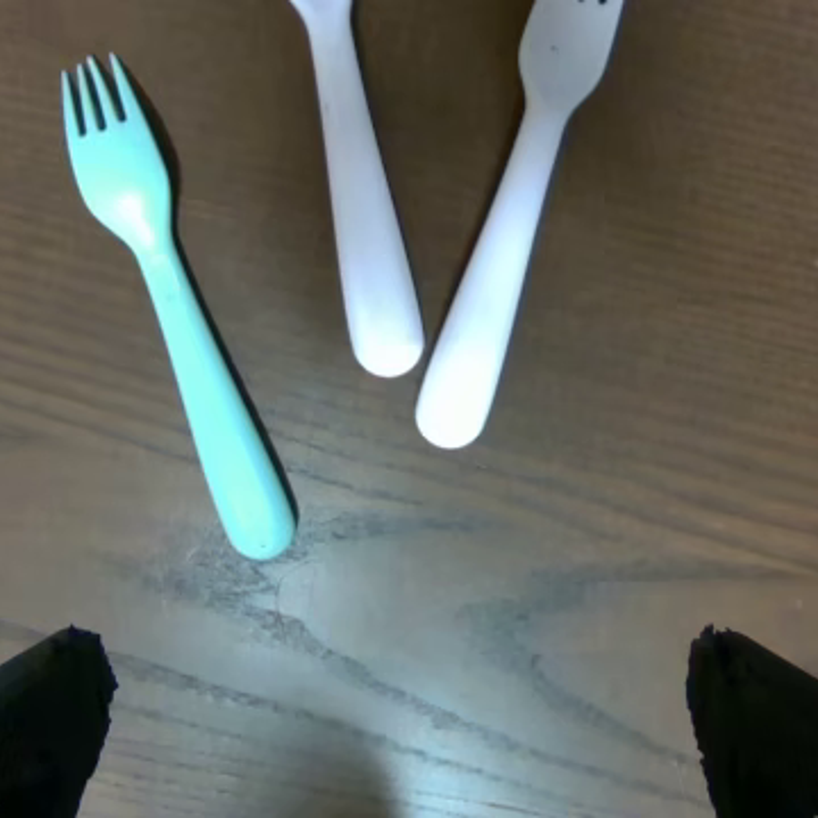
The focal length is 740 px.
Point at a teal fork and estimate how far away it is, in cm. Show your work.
Position in the image: (121, 173)
Endpoints: (78, 67), (273, 554)
Size in pixels = √((273 - 78)² + (554 - 67)²) = 525 px
Physical size ≈ 15.8 cm
Depth = focal length × physical size / size in pixels = 740 × 15.8 / 525 = 22.3 cm
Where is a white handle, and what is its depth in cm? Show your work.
Position in the image: (464, 371)
Endpoints: (441, 446), (544, 110)
Size in pixels = √((544 - 441)² + (446 - 110)²) = 351 px
Physical size ≈ 10.5 cm
Depth = focal length × physical size / size in pixels = 740 × 10.5 / 351 = 22.1 cm
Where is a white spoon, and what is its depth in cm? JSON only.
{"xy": [564, 48], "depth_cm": 21.2}
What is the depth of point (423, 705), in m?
0.250
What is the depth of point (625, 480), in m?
0.238
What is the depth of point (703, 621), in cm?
24.6
